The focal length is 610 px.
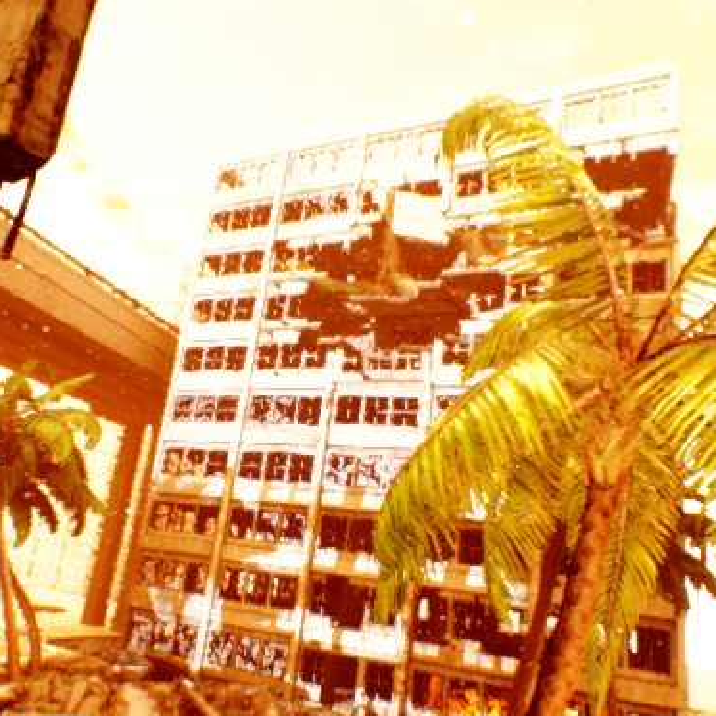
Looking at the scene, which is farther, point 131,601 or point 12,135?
point 131,601

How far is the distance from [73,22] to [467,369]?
6.37 m

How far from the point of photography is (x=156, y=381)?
39.1 metres

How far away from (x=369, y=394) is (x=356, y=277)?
11.6 m

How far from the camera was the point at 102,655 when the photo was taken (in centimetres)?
2974

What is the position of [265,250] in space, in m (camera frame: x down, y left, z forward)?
(-6.00, 5.43, 35.79)

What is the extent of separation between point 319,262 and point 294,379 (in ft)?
31.4

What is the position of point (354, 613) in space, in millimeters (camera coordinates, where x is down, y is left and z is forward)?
(14063, 261, 32449)

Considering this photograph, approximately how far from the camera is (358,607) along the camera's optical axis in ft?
108

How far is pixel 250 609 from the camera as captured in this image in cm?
2793

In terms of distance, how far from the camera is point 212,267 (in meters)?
37.2

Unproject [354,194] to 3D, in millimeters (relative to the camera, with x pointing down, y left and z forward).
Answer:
(-8720, 381, 34901)

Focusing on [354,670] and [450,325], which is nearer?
[354,670]

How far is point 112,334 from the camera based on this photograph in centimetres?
3426

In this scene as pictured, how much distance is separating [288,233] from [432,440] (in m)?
32.8

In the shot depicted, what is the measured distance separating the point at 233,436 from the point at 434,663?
48.8 ft

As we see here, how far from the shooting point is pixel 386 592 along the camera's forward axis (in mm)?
5138

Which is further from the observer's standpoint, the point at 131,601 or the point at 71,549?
the point at 71,549

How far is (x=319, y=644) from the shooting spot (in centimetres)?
2625

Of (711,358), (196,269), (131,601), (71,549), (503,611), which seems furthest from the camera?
(71,549)

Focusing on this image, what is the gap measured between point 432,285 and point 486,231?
472cm

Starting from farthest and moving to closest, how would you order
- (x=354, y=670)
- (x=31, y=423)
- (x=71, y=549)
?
(x=71, y=549)
(x=354, y=670)
(x=31, y=423)

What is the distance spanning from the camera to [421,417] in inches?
1136
